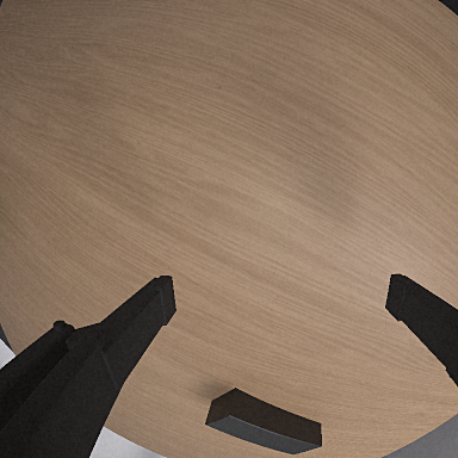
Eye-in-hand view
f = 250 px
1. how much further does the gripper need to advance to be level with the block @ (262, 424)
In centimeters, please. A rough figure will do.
Around 6 centimeters forward.
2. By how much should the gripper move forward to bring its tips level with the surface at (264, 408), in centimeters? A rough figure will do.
The surface at (264, 408): 8 centimeters.
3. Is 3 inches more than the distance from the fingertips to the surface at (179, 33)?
No.
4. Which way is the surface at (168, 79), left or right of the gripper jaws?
For the surface at (168, 79), it's left.
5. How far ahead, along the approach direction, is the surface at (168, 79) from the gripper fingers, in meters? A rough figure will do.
Roughly 0.04 meters.
